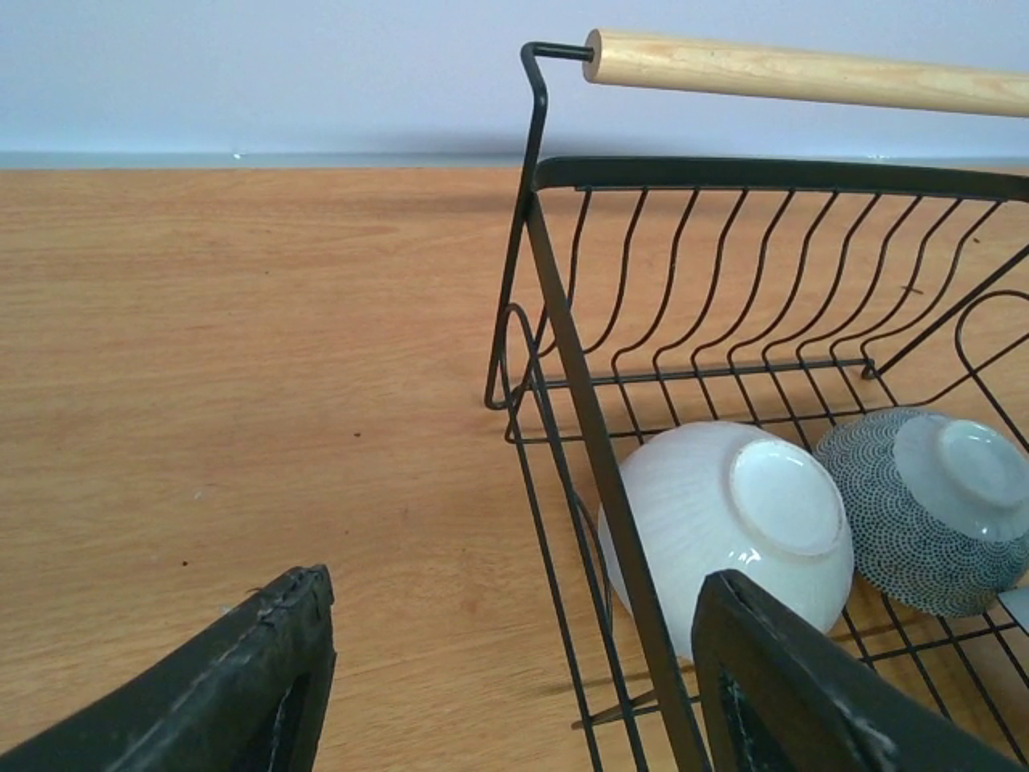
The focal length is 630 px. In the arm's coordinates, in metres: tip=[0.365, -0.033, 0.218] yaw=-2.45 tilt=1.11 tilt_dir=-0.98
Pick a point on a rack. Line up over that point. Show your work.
Rack: at (595, 436)
Spot straight below the gripper: (415, 760)
Gap right in the image: about 0.035 m
Gap up in the image: about 0.069 m
Image right, in the arm's axes = (cos(yaw), sin(yaw)) = (cos(-2.45), sin(-2.45)) = (-0.770, -0.638)
Image up, in the arm's axes = (-sin(yaw), cos(yaw)) = (0.638, -0.770)
Move = gap right * image right + gap up * image up = 0.035 * (-0.770, -0.638) + 0.069 * (0.638, -0.770) = (0.017, -0.075) m
New position = tip + move = (0.365, -0.033) + (0.017, -0.075) = (0.382, -0.108) m
Distance to move = sqrt(0.017^2 + (-0.075)^2) = 0.077 m
Already lined up (within 0.02 m)? 0.077 >= 0.02, so no
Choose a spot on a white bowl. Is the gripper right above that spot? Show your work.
White bowl: at (732, 521)
Spot straight below the gripper: (415, 760)
Gap right in the image: about 0.114 m
Gap up in the image: about 0.080 m
Image right, in the arm's axes = (cos(yaw), sin(yaw)) = (cos(-2.45), sin(-2.45)) = (-0.770, -0.638)
Image up, in the arm's axes = (-sin(yaw), cos(yaw)) = (0.638, -0.770)
Move = gap right * image right + gap up * image up = 0.114 * (-0.770, -0.638) + 0.080 * (0.638, -0.770) = (-0.037, -0.134) m
New position = tip + move = (0.365, -0.033) + (-0.037, -0.134) = (0.328, -0.167) m
Distance to move = sqrt((-0.037)^2 + (-0.134)^2) = 0.139 m
Lined up (within 0.02 m)? 0.139 >= 0.02, so no
